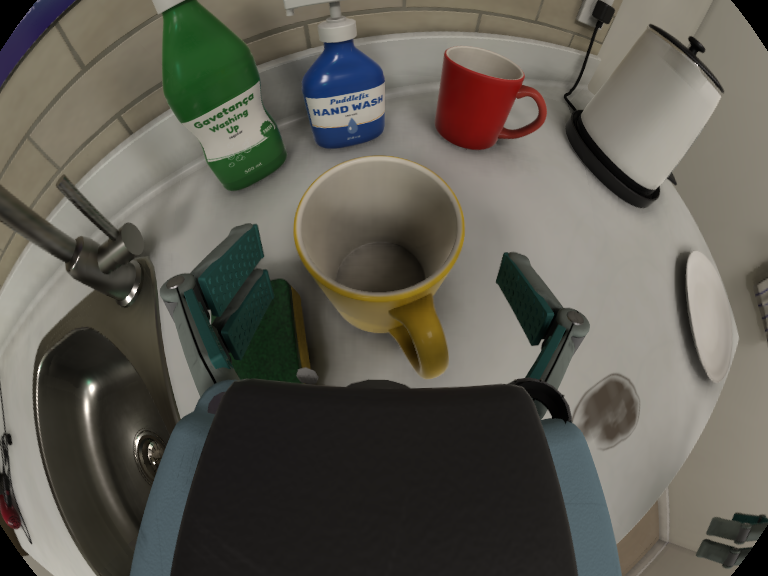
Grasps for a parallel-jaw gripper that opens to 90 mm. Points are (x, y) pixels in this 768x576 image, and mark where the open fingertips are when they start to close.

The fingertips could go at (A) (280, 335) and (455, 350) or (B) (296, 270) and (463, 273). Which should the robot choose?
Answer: B

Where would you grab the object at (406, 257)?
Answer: [[296, 263], [461, 279]]

